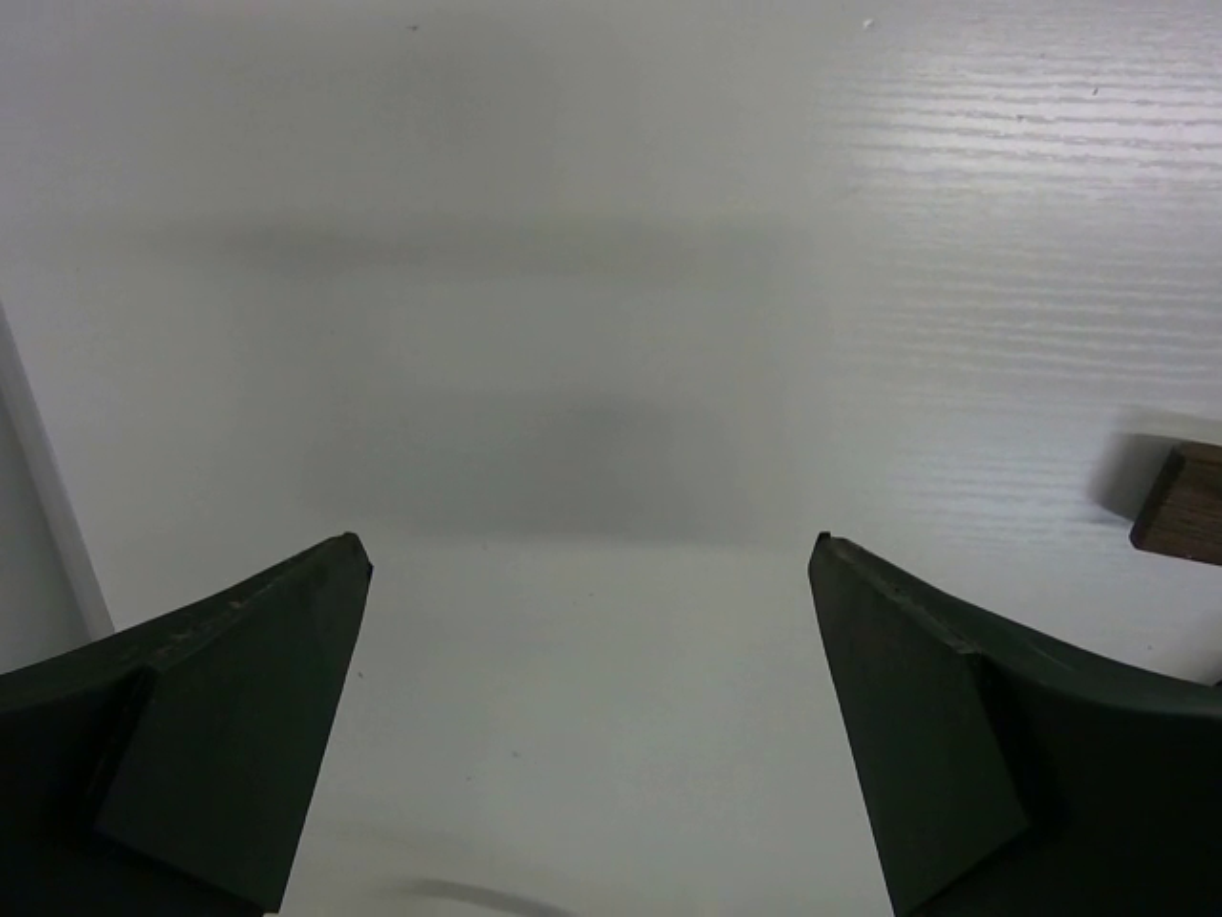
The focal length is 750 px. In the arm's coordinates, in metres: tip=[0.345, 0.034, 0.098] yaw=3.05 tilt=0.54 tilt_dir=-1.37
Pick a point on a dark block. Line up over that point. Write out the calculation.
Dark block: at (1179, 505)
Where the gripper would land: (643, 418)
Offset right in the image ≈ 0.149 m
Offset up in the image ≈ -0.012 m
Image right, in the arm's axes = (cos(yaw), sin(yaw)) = (cos(3.05), sin(3.05)) = (-0.996, 0.091)
Image up, in the arm's axes = (-sin(yaw), cos(yaw)) = (-0.091, -0.996)
Move = offset right · image right + offset up · image up = 0.149 · (-0.996, 0.091) + (-0.012) · (-0.091, -0.996) = (-0.147, 0.026) m
Target = tip + move = (0.345, 0.034) + (-0.147, 0.026) = (0.198, 0.060) m
Distance to move = √((-0.147)² + 0.026²) = 0.149 m
Already lined up (within 0.02 m)? 0.149 ≥ 0.02, so no
